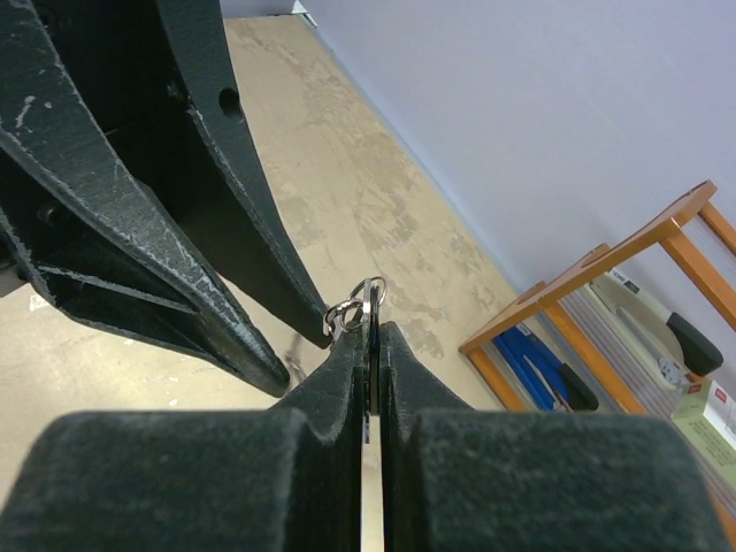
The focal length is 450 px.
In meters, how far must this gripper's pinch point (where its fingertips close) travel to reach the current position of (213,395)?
0.336

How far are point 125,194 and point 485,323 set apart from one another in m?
0.562

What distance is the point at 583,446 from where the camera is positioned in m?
0.033

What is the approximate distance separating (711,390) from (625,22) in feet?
1.311

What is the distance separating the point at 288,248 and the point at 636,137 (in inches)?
20.59

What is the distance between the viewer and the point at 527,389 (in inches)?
22.93

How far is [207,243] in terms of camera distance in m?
0.161

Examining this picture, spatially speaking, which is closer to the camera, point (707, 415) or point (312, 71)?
point (707, 415)

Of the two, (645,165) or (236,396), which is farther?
(645,165)

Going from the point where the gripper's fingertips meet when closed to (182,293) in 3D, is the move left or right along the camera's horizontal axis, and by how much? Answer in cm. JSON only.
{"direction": "left", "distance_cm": 5.1}

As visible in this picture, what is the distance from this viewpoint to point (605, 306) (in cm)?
48.5

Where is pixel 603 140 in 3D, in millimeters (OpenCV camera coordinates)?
(277, -172, 545)

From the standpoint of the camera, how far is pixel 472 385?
565 mm

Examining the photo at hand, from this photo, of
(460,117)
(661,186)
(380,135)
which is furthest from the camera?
(380,135)

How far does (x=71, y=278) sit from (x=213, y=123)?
68mm

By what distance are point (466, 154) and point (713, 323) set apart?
391 millimetres

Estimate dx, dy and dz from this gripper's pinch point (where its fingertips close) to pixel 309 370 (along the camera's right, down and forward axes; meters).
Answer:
(-0.069, 0.080, 0.336)

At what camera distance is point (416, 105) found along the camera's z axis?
71.4 cm

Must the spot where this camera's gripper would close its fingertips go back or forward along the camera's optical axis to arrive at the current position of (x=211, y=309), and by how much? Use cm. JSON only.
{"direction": "back", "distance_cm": 2.7}

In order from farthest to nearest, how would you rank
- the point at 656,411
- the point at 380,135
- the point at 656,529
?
the point at 380,135
the point at 656,411
the point at 656,529

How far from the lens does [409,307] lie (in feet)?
1.908

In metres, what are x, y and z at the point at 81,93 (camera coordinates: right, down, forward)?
(-0.078, -0.050, 0.117)

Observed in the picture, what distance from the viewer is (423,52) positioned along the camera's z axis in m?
0.671

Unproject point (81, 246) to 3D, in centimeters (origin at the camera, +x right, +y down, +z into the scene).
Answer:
(-8.8, -1.1, 13.4)

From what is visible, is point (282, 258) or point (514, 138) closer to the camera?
point (282, 258)

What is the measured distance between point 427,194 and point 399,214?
0.073 meters

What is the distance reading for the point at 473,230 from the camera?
2.302 ft
